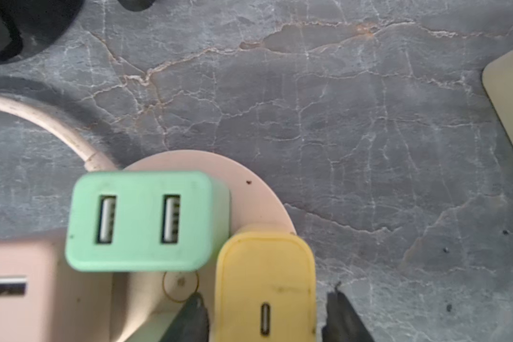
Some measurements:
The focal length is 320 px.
Mirror the photo across its vertical centre line. From the yellow plug at column 264, row 329, which way is the green plug at column 145, row 219 now, left or right? Right
To get the yellow plug at column 264, row 329 sliding away from the green plug at column 145, row 219, which side of it do I hit, right or left, camera view? Left
After applying np.flipud to the image, which would appear lower, the yellow plug at column 264, row 329 or the green plug at column 145, row 219? The green plug
